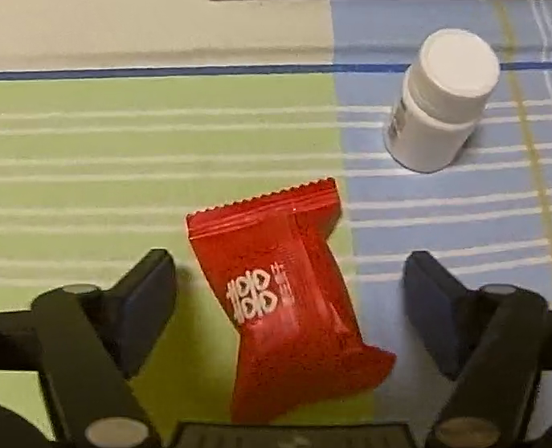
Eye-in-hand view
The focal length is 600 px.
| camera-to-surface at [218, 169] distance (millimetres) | 194 |
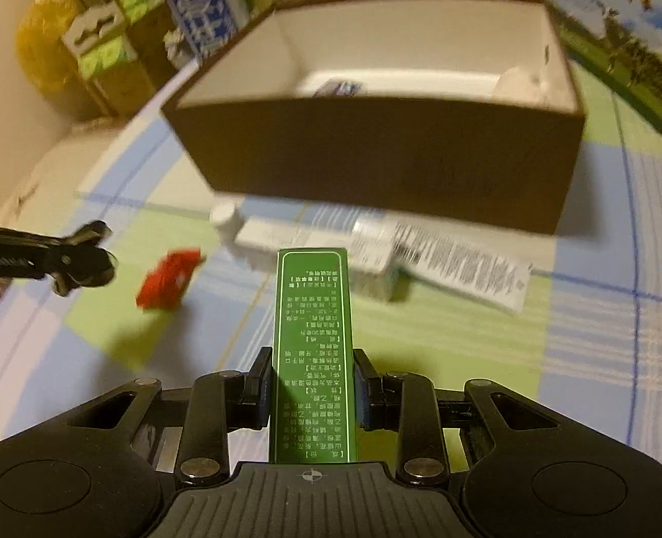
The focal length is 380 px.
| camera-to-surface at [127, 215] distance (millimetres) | 425 |
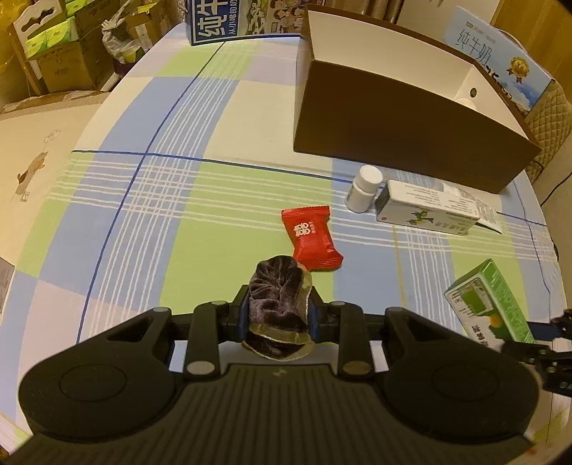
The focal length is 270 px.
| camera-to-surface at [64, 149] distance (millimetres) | 607 |
